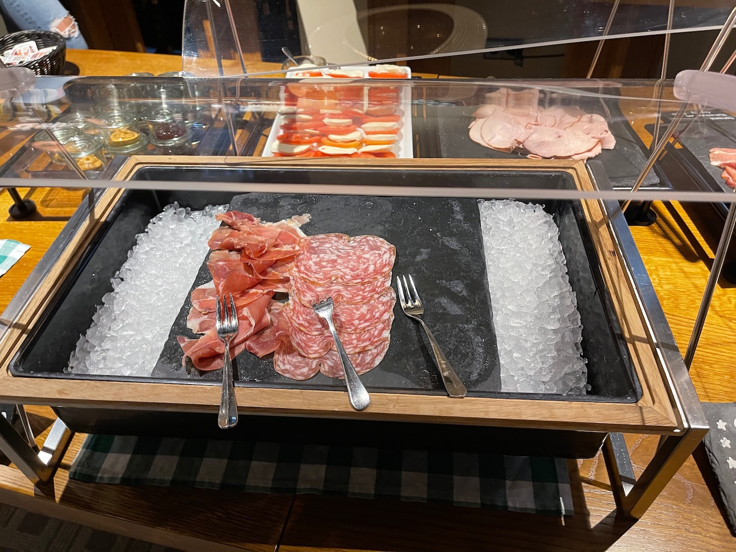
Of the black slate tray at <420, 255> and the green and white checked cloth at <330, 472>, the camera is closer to the green and white checked cloth.
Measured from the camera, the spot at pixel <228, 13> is 60 centimetres away.
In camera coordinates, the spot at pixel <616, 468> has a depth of 57 centimetres.
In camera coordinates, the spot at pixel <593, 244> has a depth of 61 centimetres.
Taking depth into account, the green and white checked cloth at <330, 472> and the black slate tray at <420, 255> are 26 centimetres apart.
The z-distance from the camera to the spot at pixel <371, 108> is 56 centimetres.
